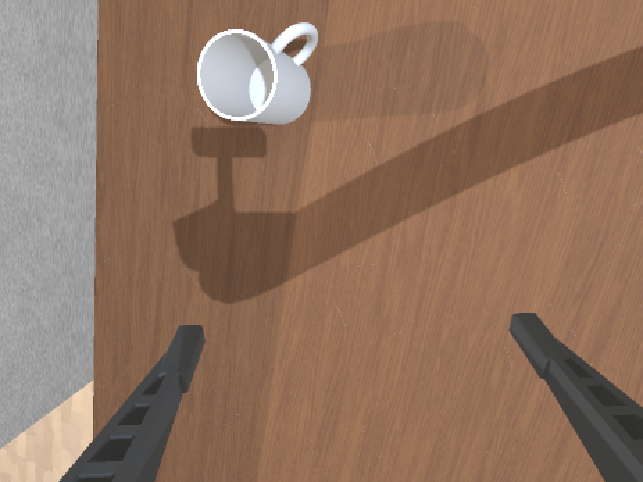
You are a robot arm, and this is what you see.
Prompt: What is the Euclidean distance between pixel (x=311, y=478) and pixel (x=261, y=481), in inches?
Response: 3 inches

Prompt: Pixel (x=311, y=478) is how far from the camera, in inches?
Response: 23 inches

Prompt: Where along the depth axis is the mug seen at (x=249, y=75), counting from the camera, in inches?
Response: 18 inches

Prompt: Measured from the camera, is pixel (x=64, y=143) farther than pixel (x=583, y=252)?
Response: yes

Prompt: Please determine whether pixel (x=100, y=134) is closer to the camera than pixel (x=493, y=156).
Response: no

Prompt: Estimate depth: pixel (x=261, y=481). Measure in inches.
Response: 24 inches

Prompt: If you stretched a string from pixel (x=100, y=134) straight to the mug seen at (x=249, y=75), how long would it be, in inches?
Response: 8 inches

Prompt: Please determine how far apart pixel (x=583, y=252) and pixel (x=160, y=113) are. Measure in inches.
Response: 19 inches

